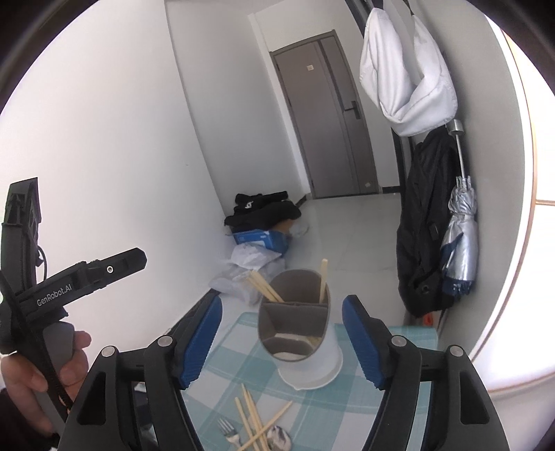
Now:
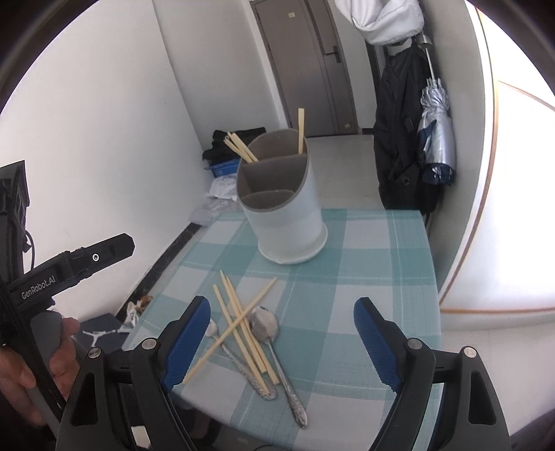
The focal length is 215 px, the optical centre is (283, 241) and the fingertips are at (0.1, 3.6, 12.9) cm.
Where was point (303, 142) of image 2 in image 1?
[324, 291]
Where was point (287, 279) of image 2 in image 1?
[302, 402]
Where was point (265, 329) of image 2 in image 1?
[280, 446]
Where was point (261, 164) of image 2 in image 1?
[283, 307]
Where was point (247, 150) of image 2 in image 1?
[269, 287]
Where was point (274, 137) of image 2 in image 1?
[297, 274]
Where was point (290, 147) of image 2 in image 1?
[312, 293]
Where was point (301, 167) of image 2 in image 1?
[322, 321]
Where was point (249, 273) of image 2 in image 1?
[268, 391]
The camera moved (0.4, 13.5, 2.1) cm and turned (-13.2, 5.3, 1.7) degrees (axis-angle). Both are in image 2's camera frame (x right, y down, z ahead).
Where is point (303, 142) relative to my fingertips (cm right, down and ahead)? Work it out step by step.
In image 1: (324, 291)
Lens distortion: too large to triangulate
Depth ~ 27.1 cm
Right of the camera ~ 2.7 cm
Down from the camera ~ -13.6 cm
Offset = (right, down, depth) - fingertips = (2.7, -13.6, 27.1) - (0.1, 3.6, 12.9) = (2.6, -17.2, 14.2) cm
Between the fingers? no
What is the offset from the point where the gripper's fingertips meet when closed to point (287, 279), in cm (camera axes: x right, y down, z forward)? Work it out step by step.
In image 1: (302, 402)
Lens distortion: too large to triangulate
Depth ~ 30.4 cm
Right of the camera = (x - centre x) * depth / focal length = (287 - 283) * 30.4 / 215 = 0.6 cm
Down from the camera = (y - centre y) * depth / focal length = (279 - 241) * 30.4 / 215 = 5.4 cm
Offset = (right, down, depth) - fingertips = (0.6, 5.4, 30.4) - (0.1, 3.6, 12.9) = (0.5, 1.8, 17.5) cm
Between the fingers? no
